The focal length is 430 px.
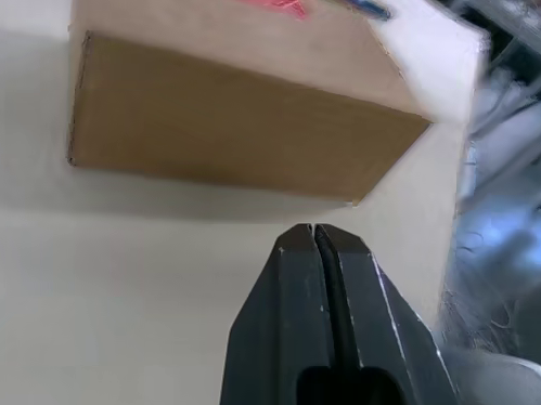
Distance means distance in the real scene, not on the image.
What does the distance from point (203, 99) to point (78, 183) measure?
51mm

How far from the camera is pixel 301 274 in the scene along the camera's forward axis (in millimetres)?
71

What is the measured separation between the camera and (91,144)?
0.138 metres

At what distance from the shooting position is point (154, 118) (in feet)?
0.433

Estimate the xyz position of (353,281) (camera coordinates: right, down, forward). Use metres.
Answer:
(0.013, 0.013, 0.068)

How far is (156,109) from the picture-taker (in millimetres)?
129

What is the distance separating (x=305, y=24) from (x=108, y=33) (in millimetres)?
88

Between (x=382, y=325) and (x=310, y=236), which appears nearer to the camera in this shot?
(x=382, y=325)

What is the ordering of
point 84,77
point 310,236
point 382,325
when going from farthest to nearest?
point 84,77, point 310,236, point 382,325

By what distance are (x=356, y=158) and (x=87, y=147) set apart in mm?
103

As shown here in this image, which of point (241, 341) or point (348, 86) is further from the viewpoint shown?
point (348, 86)

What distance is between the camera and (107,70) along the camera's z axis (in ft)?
0.384

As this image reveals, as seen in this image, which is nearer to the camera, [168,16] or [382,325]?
[382,325]

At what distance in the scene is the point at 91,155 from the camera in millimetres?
141

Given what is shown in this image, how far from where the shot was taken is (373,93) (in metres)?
0.162

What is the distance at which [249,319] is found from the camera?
0.217ft

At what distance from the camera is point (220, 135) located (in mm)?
144

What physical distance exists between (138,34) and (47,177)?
5.8cm

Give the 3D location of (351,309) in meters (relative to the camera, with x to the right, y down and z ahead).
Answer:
(0.012, 0.016, 0.064)

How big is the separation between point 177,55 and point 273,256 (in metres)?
0.068

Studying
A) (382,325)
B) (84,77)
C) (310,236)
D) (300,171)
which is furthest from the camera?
(300,171)

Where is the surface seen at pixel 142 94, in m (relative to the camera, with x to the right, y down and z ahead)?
(-0.036, -0.031, 0.124)
